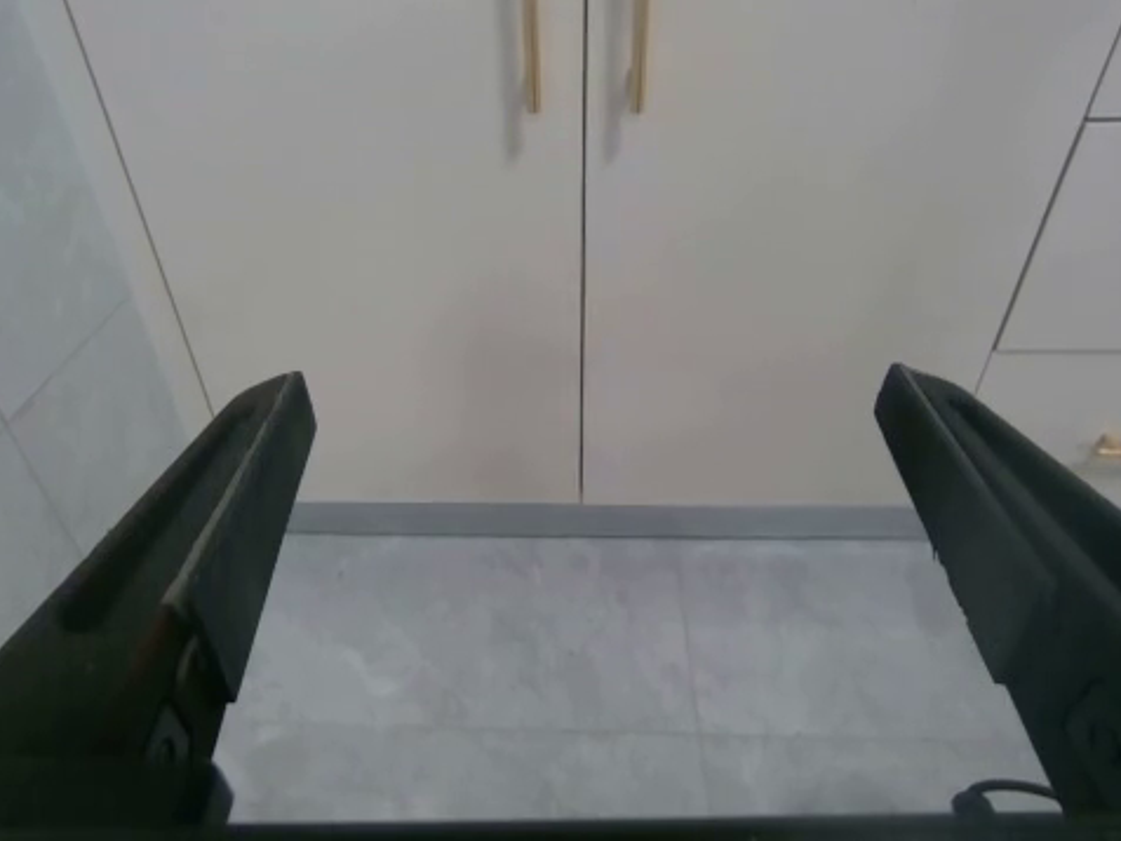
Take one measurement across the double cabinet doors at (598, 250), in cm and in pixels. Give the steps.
Actual span ≈ 81.6 cm
Edge pixels: (158, 250), (1028, 250)
Apparent span = 1028 - 158 = 870 px
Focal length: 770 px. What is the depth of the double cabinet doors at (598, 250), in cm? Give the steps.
Depth = focal length · actual span / apparent span = 770 · 81.6 / 870 = 72.2 cm
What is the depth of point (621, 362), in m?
0.793
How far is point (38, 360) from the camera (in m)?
0.628
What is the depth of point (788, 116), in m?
0.625
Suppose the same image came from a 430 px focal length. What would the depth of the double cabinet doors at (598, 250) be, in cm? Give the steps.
Depth = focal length · actual span / apparent span = 430 · 81.6 / 870 = 40.3 cm
